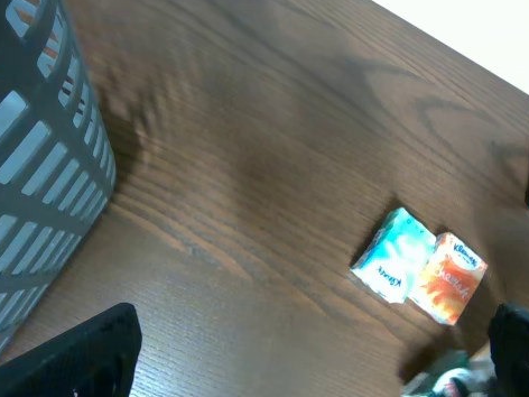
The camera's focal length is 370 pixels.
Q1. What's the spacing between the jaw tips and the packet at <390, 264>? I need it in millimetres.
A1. Approximately 246 mm.

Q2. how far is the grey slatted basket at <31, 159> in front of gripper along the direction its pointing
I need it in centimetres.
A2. Approximately 10.3 cm.

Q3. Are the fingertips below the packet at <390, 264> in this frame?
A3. Yes.

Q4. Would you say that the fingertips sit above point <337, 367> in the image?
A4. Yes.

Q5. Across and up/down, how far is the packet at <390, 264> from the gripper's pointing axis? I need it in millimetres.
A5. Right: 71 mm and down: 127 mm.

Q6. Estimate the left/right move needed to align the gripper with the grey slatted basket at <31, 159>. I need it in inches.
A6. Left: 5.6 in.

